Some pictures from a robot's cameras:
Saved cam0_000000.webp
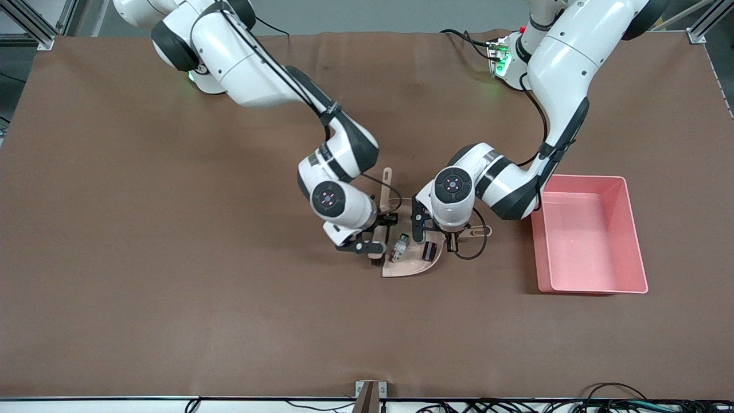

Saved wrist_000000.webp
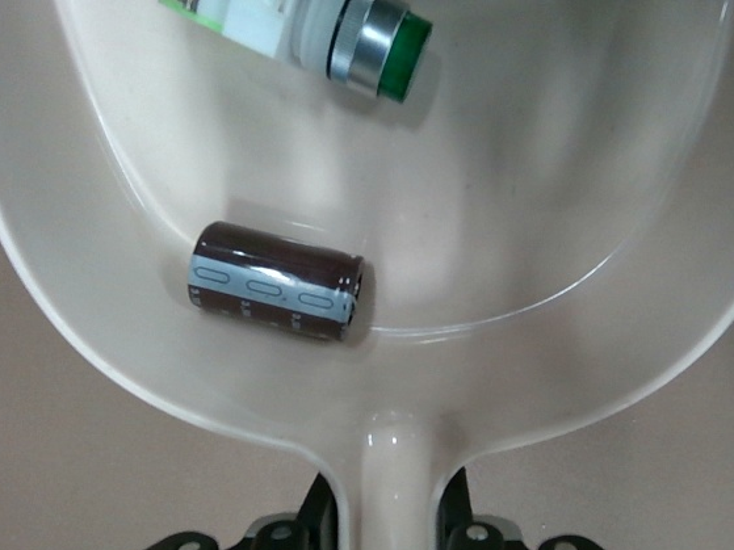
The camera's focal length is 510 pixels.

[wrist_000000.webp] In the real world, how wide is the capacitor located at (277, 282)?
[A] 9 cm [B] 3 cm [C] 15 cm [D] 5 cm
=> [B]
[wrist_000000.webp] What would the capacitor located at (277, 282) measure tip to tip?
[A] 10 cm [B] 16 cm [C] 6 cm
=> [C]
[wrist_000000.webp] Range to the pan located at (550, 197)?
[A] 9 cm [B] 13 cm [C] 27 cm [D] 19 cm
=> [D]
